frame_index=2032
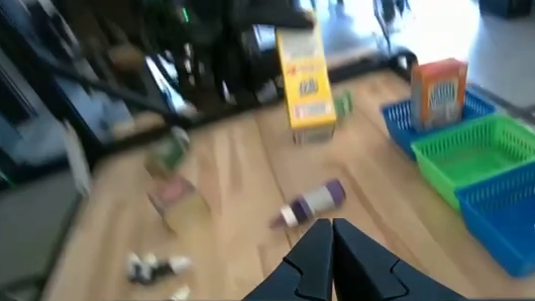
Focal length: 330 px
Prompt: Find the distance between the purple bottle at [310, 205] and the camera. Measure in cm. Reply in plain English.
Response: Estimated at 46.4 centimeters.

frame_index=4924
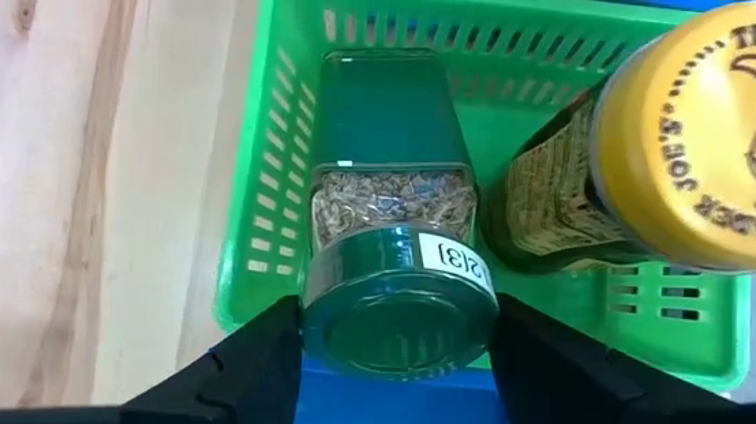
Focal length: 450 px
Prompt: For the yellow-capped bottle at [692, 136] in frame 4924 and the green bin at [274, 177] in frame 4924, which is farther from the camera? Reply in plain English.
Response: The more distant is the green bin.

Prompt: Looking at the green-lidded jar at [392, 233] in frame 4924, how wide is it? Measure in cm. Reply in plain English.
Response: 4.1 centimeters wide.

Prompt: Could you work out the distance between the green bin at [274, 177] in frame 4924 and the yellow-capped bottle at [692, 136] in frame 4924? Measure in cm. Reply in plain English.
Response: Somewhere around 11.4 centimeters.

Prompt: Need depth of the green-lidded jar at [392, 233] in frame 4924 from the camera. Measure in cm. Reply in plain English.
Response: I'd say 9.2 centimeters.

